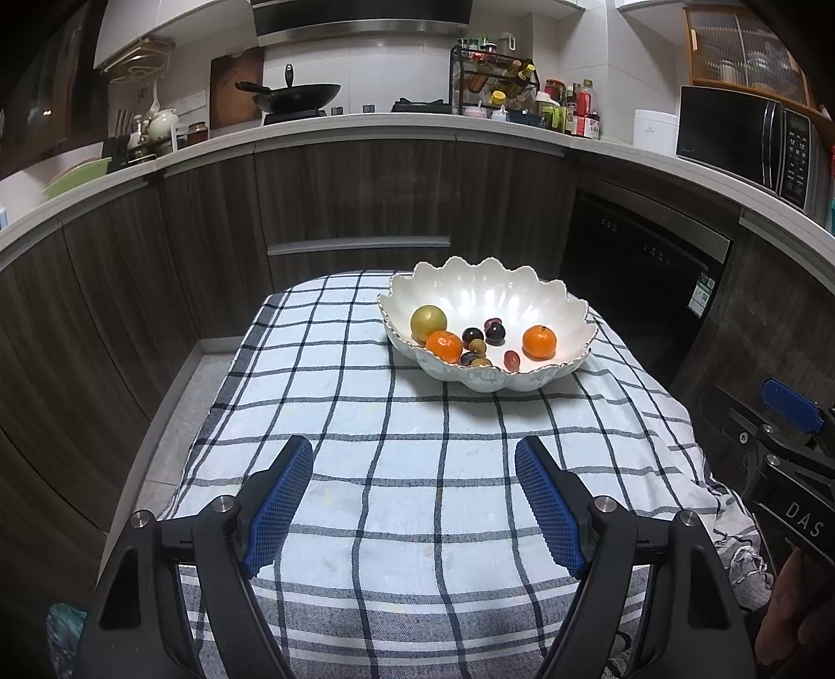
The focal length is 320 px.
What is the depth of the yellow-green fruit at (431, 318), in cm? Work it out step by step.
Physical span ≈ 4.7 cm
Edge pixels: (411, 331), (443, 311)
Span in the image = √((443 - 411)² + (331 - 311)²) = 38 px
Depth = focal length × physical span / span in the image = 320 × 4.7 / 38 = 39.6 cm
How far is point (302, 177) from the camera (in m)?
0.782
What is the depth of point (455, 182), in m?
0.841
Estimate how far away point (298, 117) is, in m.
0.808
